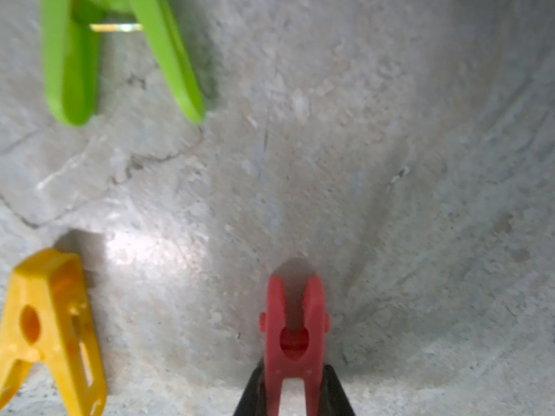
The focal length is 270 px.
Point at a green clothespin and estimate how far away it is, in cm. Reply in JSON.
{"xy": [71, 13], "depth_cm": 5.0}
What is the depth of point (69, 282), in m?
0.07
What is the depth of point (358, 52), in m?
0.06
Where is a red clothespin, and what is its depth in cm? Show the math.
Location: (292, 348)
Endpoints: (264, 356), (323, 356)
Apparent size = 323 - 264 = 59 px
Physical size: about 1.7 cm
Distance = focal length * physical size / apparent size = 270 * 1.7 / 59 = 7.8 cm
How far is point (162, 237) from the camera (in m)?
0.08
